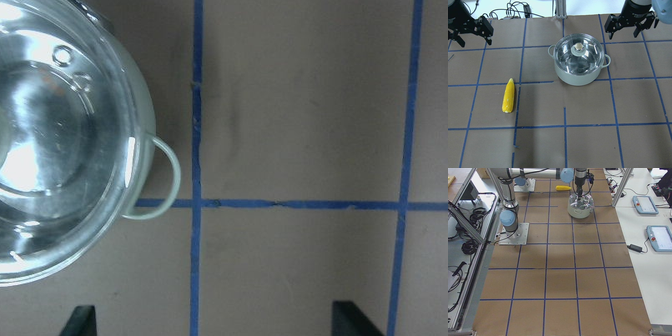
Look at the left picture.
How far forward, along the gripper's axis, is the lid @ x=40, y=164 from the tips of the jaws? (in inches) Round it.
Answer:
around 9 inches
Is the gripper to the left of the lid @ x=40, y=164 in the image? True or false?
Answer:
false
